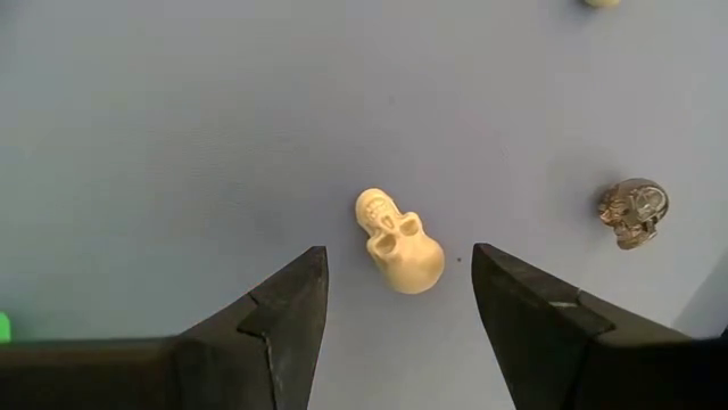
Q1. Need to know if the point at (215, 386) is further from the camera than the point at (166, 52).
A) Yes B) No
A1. B

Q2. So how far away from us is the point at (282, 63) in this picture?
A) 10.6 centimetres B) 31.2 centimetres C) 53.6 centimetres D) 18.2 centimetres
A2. A

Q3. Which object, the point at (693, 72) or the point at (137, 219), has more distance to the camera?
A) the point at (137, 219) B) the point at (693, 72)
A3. B

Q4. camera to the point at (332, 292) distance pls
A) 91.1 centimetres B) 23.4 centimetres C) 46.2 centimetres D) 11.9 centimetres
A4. D

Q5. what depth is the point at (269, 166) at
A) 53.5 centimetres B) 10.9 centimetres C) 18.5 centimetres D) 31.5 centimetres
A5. B

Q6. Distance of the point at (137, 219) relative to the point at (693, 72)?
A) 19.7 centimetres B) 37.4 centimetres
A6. A

